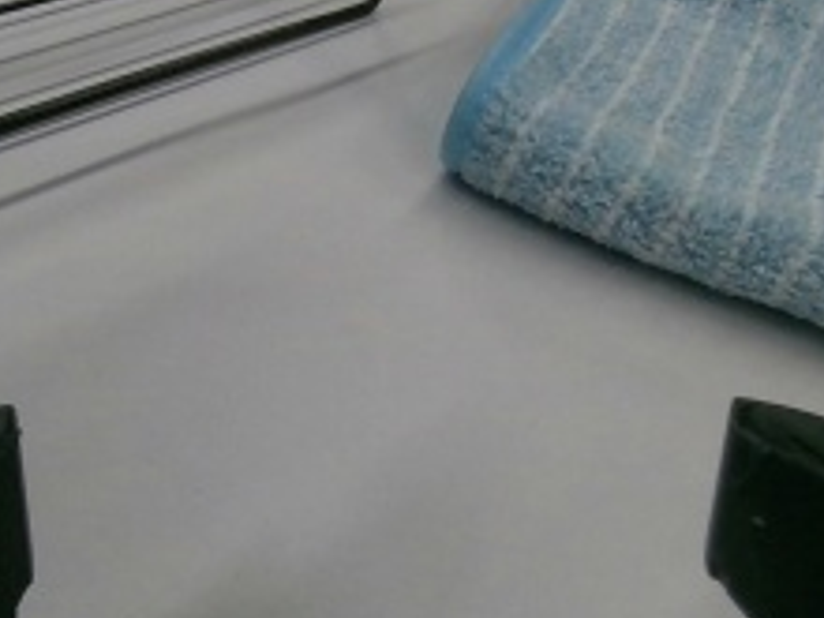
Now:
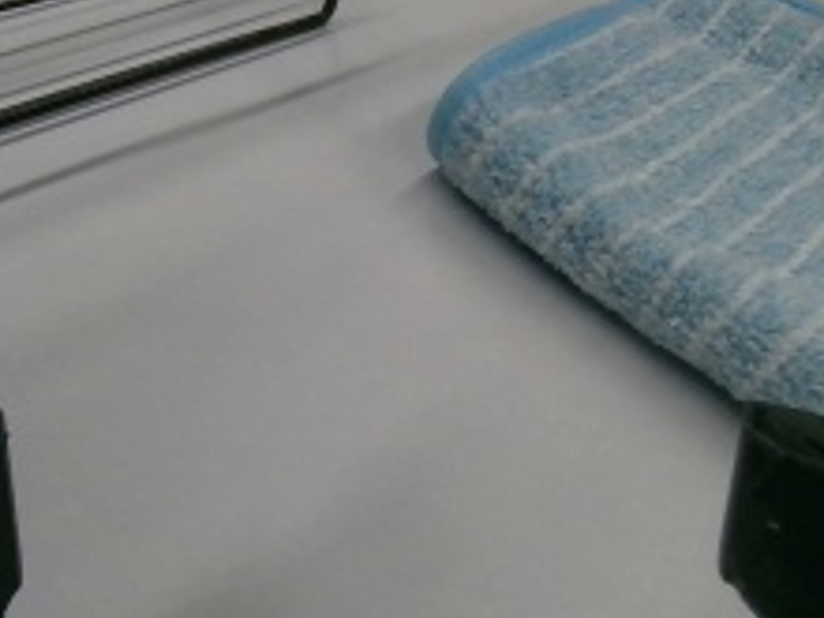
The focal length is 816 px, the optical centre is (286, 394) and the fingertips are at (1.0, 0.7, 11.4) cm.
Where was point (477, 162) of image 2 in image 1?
[514, 162]
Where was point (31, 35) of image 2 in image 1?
[93, 24]
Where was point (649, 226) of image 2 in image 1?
[695, 185]
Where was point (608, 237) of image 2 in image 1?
[674, 206]
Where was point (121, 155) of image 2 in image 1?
[177, 140]
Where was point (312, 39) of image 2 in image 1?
[359, 27]
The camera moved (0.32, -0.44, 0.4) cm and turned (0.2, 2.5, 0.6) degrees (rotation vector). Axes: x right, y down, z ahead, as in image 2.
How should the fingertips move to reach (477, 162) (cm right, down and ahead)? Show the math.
Match in image 1: (514, 162)
Lens distortion: too large to triangulate
Estimated depth ≈ 20.2 cm
Right of the camera = (x − centre x) × depth ÷ focal length = (477 − 286) × 20.2 ÷ 816 = 4.7 cm
Down from the camera = (y − centre y) × depth ÷ focal length = (162 − 394) × 20.2 ÷ 816 = -5.7 cm
Offset = (right, down, depth) − fingertips = (4.7, -5.7, 20.2) − (1.0, 0.7, 11.4) = (3.7, -6.4, 8.8) cm
Would closing now pinch that exact spot? no
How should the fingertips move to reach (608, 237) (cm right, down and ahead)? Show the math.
Match in image 1: (674, 206)
Lens distortion: too large to triangulate
Estimated depth ≈ 19.0 cm
Right of the camera = (x − centre x) × depth ÷ focal length = (608 − 286) × 19.0 ÷ 816 = 7.5 cm
Down from the camera = (y − centre y) × depth ÷ focal length = (237 − 394) × 19.0 ÷ 816 = -3.7 cm
Offset = (right, down, depth) − fingertips = (7.5, -3.7, 19.0) − (1.0, 0.7, 11.4) = (6.5, -4.4, 7.6) cm
Would closing now pinch that exact spot? no
